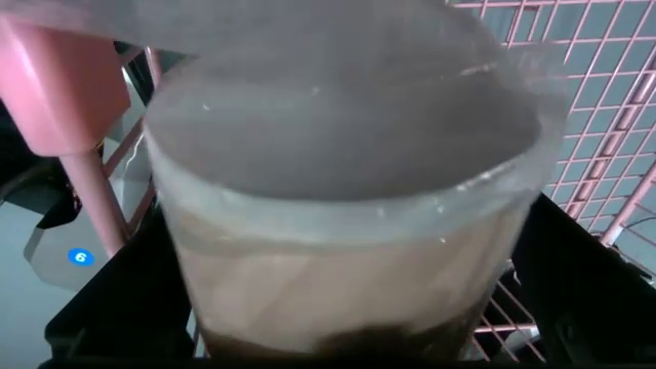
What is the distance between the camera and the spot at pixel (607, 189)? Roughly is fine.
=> 34 centimeters
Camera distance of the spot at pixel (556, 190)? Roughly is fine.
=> 33 centimeters
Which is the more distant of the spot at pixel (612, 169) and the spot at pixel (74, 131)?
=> the spot at pixel (612, 169)
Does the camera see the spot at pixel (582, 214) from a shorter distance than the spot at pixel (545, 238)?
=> no
